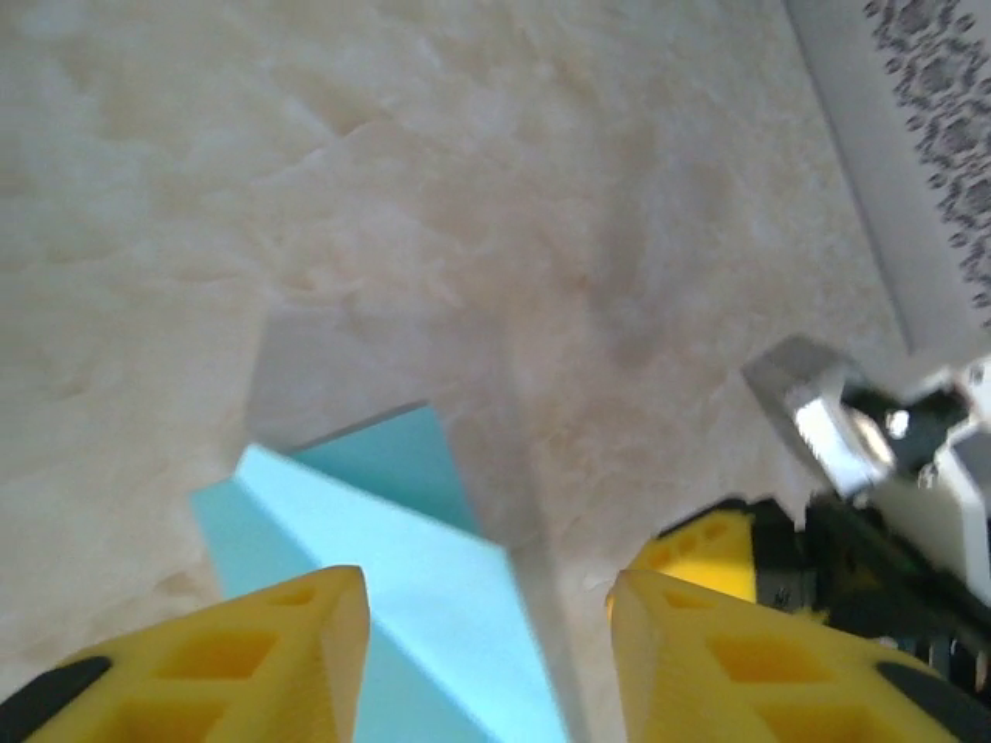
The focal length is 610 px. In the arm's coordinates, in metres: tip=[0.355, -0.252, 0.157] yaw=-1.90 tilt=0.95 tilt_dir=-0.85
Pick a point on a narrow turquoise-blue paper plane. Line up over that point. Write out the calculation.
Narrow turquoise-blue paper plane: at (373, 499)
Spot straight below the gripper: (245, 587)
Gap right in the image: about 0.042 m
Gap up in the image: about 0.032 m
Image right, in the arm's axes = (cos(yaw), sin(yaw)) = (cos(-1.90), sin(-1.90)) = (-0.323, -0.946)
Image up, in the arm's axes = (-sin(yaw), cos(yaw)) = (0.946, -0.323)
Move = gap right * image right + gap up * image up = 0.042 * (-0.323, -0.946) + 0.032 * (0.946, -0.323) = (0.017, -0.050) m
Target = tip + move = (0.355, -0.252) + (0.017, -0.050) = (0.372, -0.302) m
Distance to move = sqrt(0.017^2 + (-0.050)^2) = 0.053 m
Lined up to begin with (within 0.02 m)? 0.053 >= 0.02, so no
